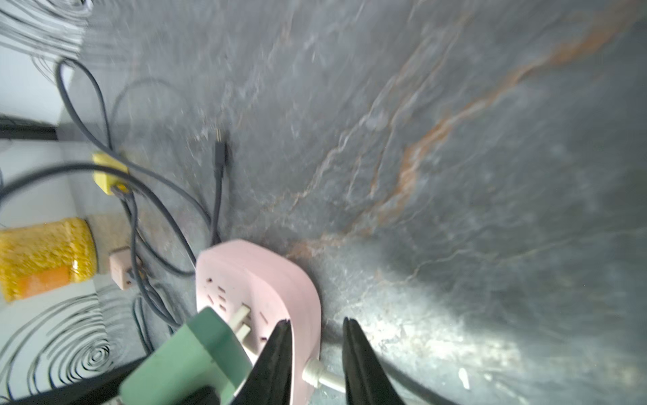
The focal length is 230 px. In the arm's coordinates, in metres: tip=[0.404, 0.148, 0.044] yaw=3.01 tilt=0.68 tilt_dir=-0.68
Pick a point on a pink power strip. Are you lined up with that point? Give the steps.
Pink power strip: pixel (243, 274)
Spot straight below the gripper: (355, 293)
Error right in the image ≈ -0.056 m
Error up in the image ≈ 0.007 m
Image right, in the arm's axes = (cos(yaw), sin(yaw)) = (cos(3.01), sin(3.01)) = (-0.991, 0.131)
Image up, in the arm's axes = (-sin(yaw), cos(yaw)) = (-0.131, -0.991)
Move = error right × image right + error up × image up = -0.056 × (-0.991, 0.131) + 0.007 × (-0.131, -0.991) = (0.055, -0.014) m
Goal = tip + move = (0.404, 0.148) + (0.055, -0.014) = (0.459, 0.134) m
Length of the move = √(0.055² + (-0.014)²) = 0.057 m
Lined up (within 0.02 m)? 0.057 ≥ 0.02, so no
